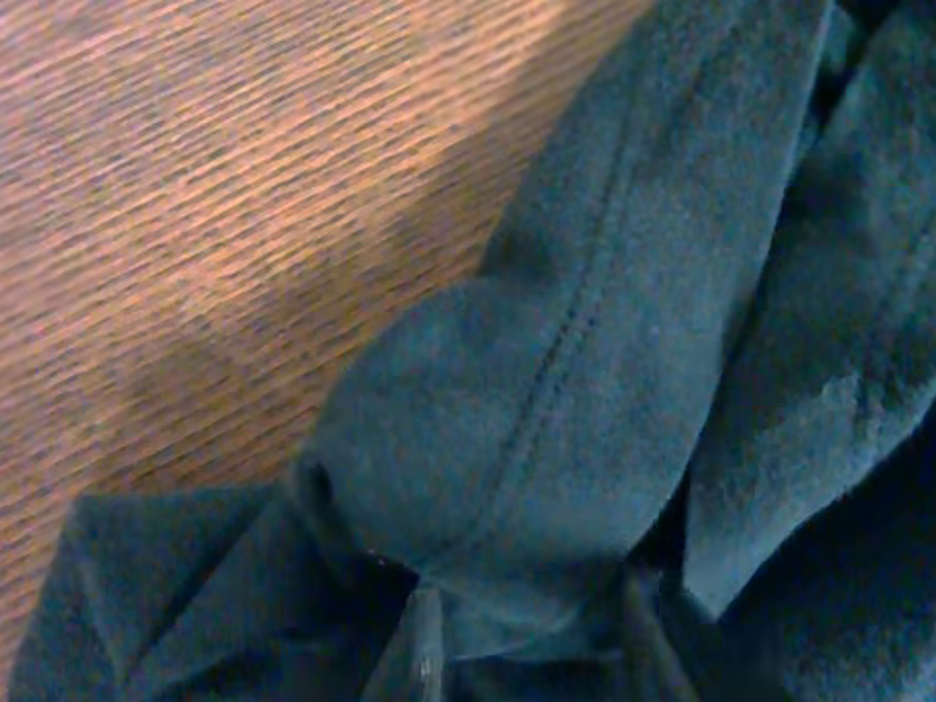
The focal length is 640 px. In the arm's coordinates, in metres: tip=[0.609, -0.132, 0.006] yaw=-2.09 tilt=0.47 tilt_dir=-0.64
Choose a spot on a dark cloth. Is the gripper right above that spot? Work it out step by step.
Dark cloth: pixel (554, 390)
Where the gripper would land: (531, 576)
Offset right in the image ≈ 0.002 m
Offset up in the image ≈ 0.028 m
Image right, in the arm's axes = (cos(yaw), sin(yaw)) = (cos(-2.09), sin(-2.09)) = (-0.496, -0.868)
Image up, in the arm's axes = (-sin(yaw), cos(yaw)) = (0.868, -0.496)
Move = offset right × image right + offset up × image up = 0.002 × (-0.496, -0.868) + 0.028 × (0.868, -0.496) = (0.023, -0.016) m
Goal = tip + move = (0.609, -0.132) + (0.023, -0.016) = (0.632, -0.148) m
Length of the move = √(0.023² + (-0.016)²) = 0.028 m
Lined up (within 0.02 m)? 0.028 ≥ 0.02, so no
